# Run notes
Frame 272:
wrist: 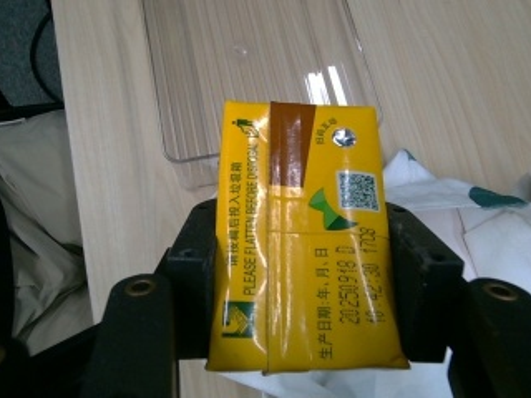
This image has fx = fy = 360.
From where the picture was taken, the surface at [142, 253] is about 11.5 inches away.
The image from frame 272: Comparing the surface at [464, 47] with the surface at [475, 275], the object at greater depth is the surface at [464, 47].
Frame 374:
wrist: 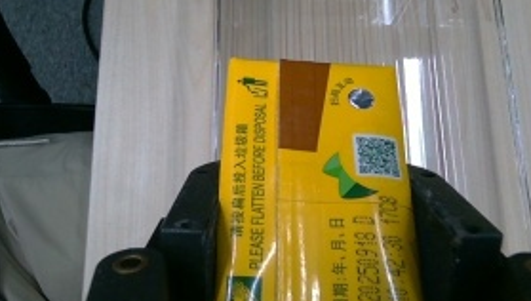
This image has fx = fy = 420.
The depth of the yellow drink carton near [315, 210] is 2.8 inches.
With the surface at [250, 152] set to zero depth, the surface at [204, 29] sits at 8.9 inches.
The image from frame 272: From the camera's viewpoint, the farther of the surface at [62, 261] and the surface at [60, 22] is the surface at [62, 261].
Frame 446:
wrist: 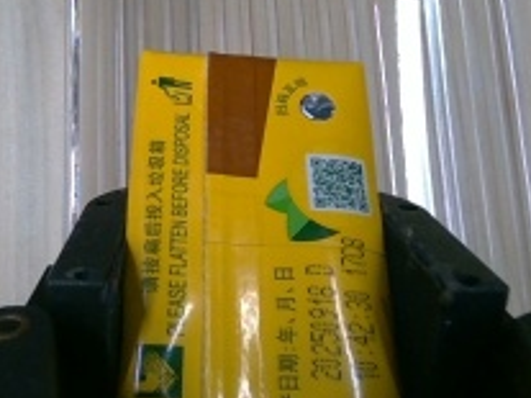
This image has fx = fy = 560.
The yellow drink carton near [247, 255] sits 2.9 inches from the camera.
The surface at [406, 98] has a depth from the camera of 8.7 inches.
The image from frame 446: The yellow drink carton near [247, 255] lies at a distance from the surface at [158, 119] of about 1.0 inches.
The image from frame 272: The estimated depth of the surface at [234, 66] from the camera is 13.4 inches.
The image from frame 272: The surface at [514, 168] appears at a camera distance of 13.6 inches.
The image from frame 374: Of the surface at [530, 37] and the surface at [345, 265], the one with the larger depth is the surface at [530, 37].
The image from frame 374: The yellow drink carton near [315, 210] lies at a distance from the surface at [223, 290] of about 0.8 inches.
